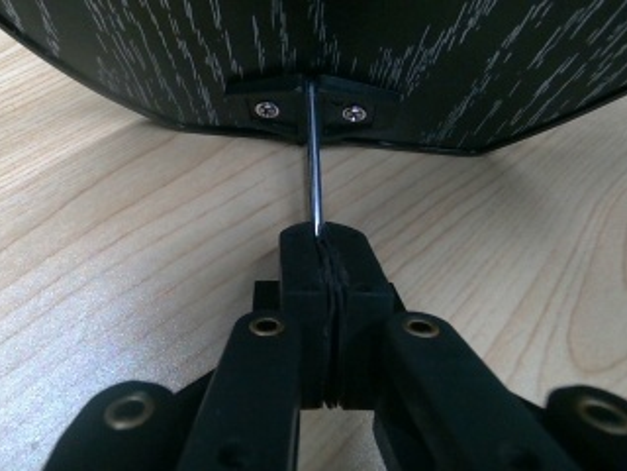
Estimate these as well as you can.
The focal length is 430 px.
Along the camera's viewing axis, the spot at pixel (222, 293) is 0.11 metres out.
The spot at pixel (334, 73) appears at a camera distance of 0.09 metres.
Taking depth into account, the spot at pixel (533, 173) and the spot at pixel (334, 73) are 0.08 metres apart.
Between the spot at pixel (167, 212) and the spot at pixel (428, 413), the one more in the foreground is the spot at pixel (428, 413).
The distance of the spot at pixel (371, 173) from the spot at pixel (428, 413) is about 0.09 metres.
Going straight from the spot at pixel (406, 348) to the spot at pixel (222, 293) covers 0.06 metres.
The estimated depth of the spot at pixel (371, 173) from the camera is 0.14 metres.
